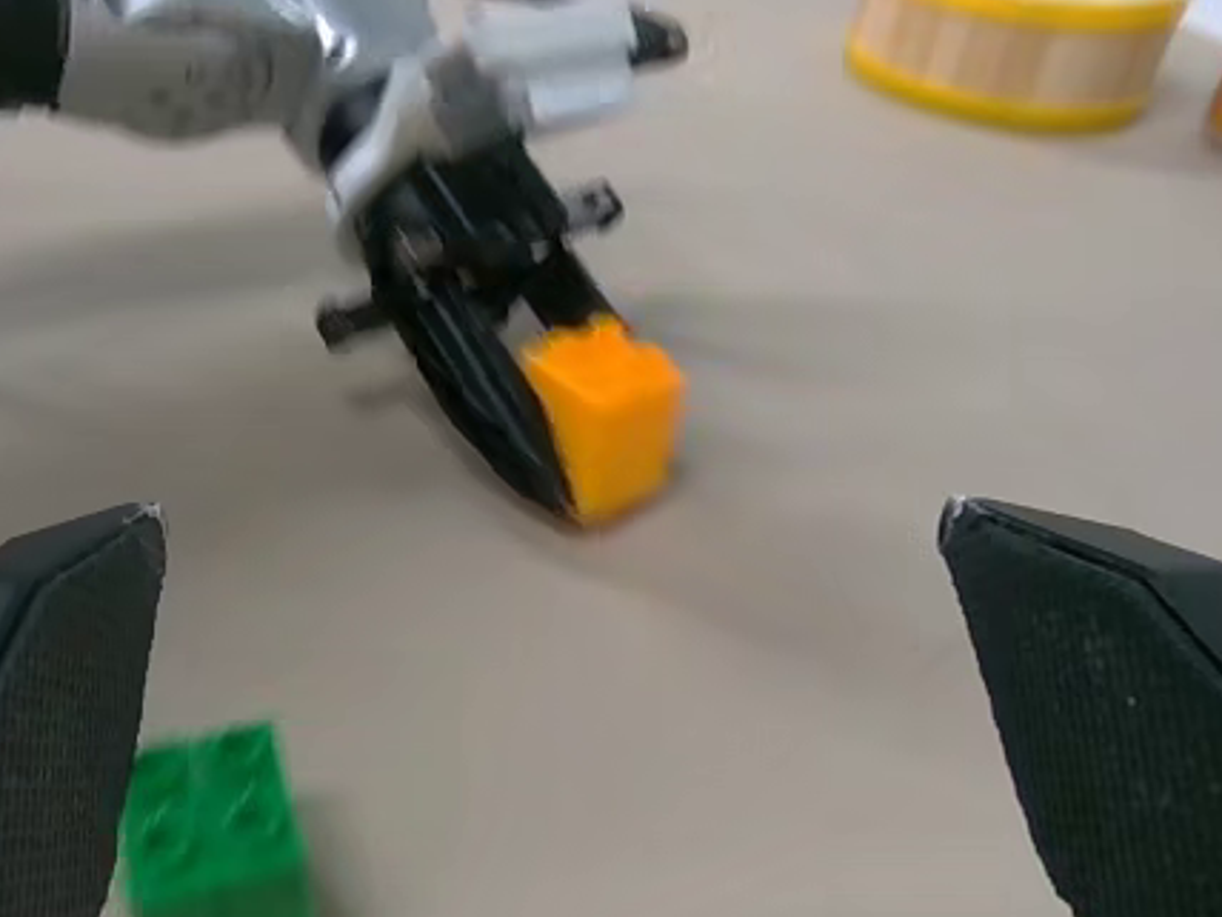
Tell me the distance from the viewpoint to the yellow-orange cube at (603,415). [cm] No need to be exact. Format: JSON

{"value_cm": 28}

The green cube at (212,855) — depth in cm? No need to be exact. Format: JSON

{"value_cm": 19}

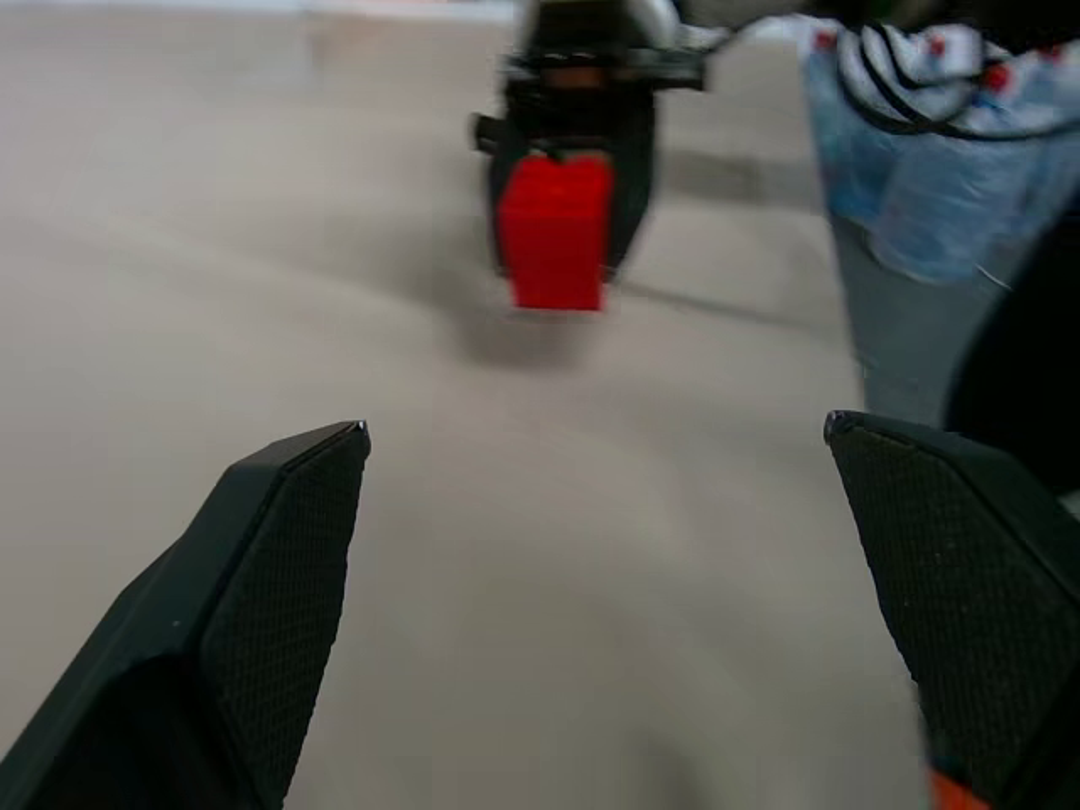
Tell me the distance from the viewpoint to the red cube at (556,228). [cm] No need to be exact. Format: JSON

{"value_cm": 19}

